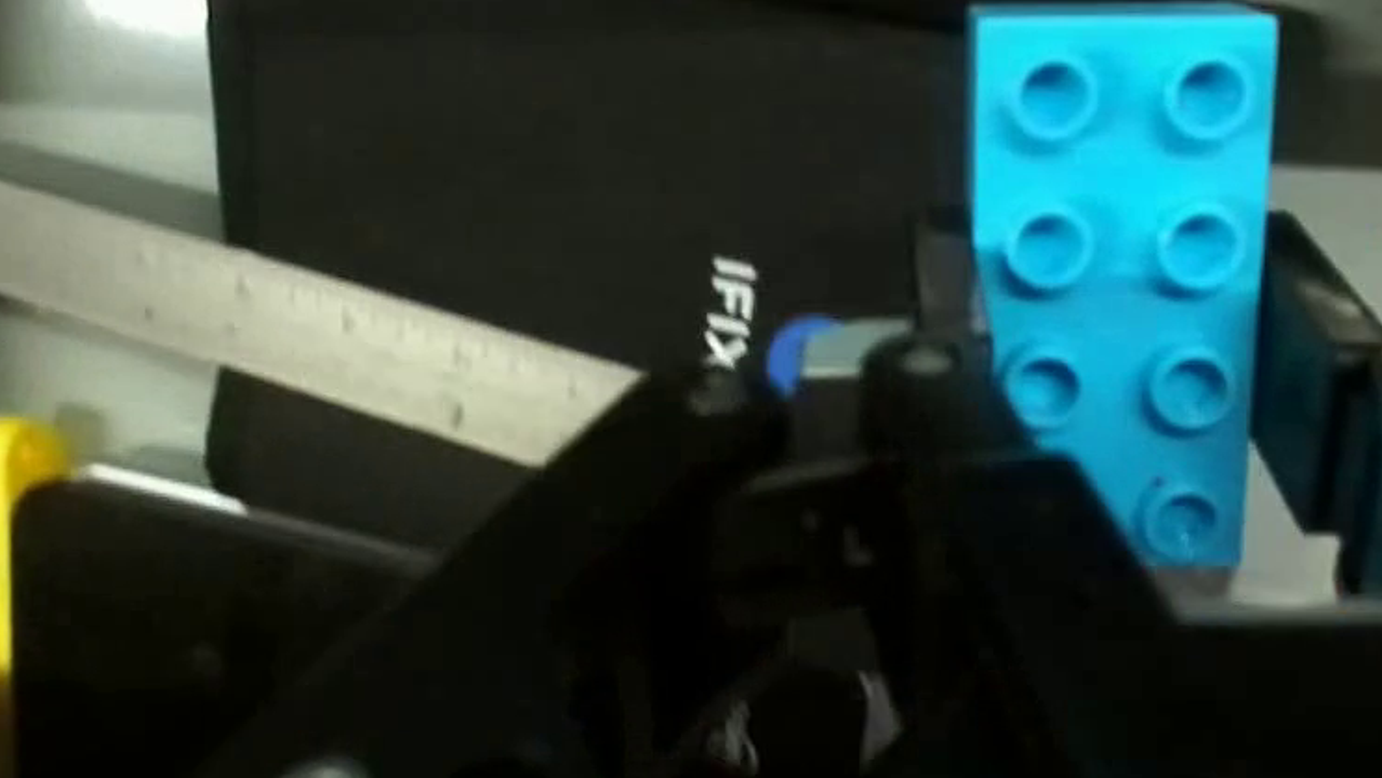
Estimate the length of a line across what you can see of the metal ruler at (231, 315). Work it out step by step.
True size ≈ 2.6 cm
Opposite edges: (217, 363), (250, 254)
Size in the image = √((250 − 217)² + (363 − 254)²) = 114 px
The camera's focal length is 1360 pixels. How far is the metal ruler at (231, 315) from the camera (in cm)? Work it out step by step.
Depth = focal length × true size / size in the image = 1360 × 2.6 / 114 = 31.0 cm
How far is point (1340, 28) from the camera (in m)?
0.279
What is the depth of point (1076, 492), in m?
0.100
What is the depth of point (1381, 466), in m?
0.130
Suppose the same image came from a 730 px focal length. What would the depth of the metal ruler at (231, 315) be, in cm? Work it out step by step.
Depth = focal length × true size / size in the image = 730 × 2.6 / 114 = 16.6 cm
